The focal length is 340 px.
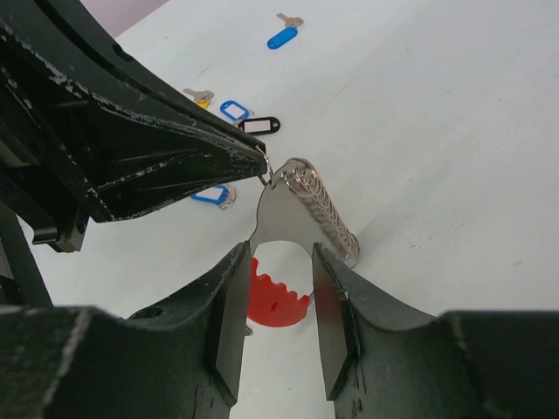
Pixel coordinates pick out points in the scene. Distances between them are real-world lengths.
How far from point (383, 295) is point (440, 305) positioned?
0.199 m

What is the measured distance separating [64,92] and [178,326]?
0.330 feet

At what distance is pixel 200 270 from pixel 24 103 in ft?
0.754

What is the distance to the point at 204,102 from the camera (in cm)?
44.4

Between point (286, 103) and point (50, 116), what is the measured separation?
0.314 m

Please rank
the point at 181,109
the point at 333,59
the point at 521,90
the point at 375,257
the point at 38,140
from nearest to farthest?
the point at 38,140, the point at 181,109, the point at 375,257, the point at 521,90, the point at 333,59

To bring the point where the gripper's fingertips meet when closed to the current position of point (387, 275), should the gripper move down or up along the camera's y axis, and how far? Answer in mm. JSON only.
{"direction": "down", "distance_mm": 35}

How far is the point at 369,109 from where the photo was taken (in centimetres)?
37.1

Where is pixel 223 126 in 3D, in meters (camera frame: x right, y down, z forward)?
(-0.029, -0.041, 0.163)

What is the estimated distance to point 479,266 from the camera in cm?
26.4

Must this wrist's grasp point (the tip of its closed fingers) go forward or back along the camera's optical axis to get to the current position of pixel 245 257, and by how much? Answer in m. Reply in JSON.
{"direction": "back", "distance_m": 0.019}

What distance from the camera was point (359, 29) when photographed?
445mm

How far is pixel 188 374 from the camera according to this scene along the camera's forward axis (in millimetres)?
60

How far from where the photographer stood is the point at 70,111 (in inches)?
4.98

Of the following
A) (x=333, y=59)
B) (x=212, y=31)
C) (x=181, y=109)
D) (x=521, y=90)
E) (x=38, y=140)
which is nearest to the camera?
(x=38, y=140)

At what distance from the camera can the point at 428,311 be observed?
10.11 inches

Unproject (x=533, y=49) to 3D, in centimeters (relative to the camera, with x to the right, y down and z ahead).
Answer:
(26.4, -17.2, 35.8)

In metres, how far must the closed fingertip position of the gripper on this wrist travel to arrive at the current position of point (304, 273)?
0.153

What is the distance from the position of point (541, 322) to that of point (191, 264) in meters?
0.319

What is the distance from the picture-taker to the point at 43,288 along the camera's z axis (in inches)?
14.51

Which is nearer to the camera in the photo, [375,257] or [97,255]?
[375,257]

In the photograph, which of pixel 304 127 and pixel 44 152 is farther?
pixel 304 127

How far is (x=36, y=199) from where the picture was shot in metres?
0.136

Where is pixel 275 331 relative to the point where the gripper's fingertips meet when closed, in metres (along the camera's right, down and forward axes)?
(-0.005, 0.081, 0.128)

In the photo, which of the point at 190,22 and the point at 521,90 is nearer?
the point at 521,90

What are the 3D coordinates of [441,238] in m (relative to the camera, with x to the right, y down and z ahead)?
(0.131, 0.023, 0.282)

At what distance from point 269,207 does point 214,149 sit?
0.138 ft
